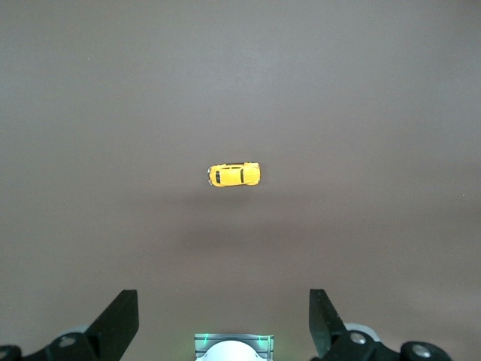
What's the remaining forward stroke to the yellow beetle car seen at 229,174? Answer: 0.437 meters or so.
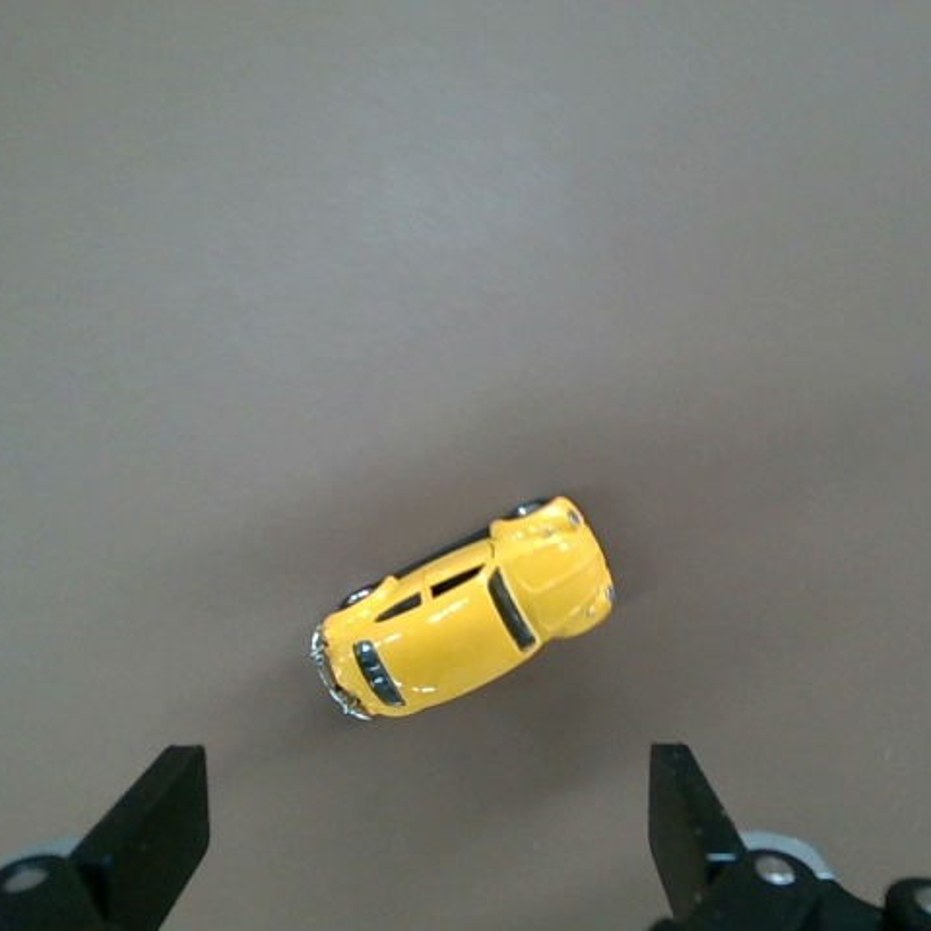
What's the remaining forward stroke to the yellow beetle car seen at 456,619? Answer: 0.085 meters or so.
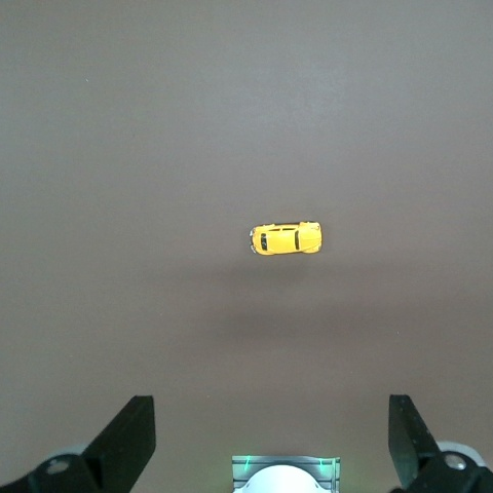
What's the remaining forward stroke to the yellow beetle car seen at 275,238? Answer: 0.438 meters or so.
